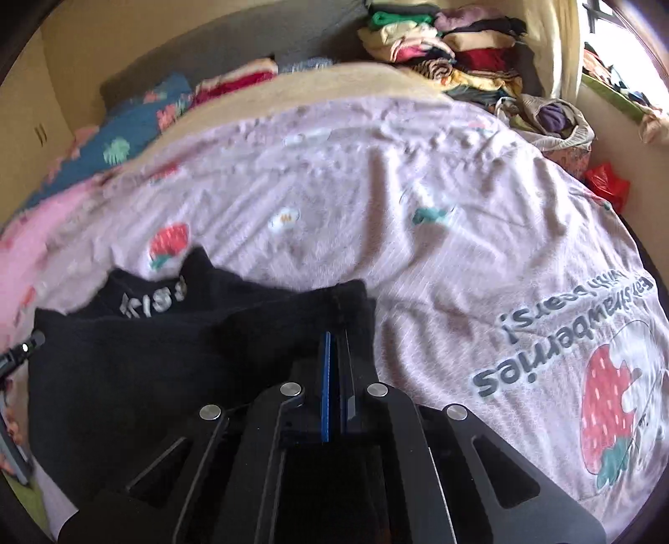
the surface at (x=269, y=326) range from camera (centimeters) = 14.6
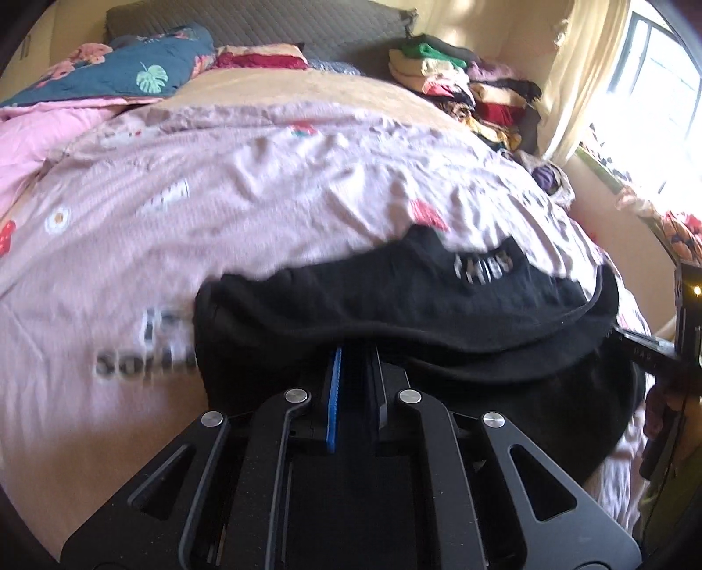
the surface at (x=488, y=160) range from camera (centimeters) = 55.6
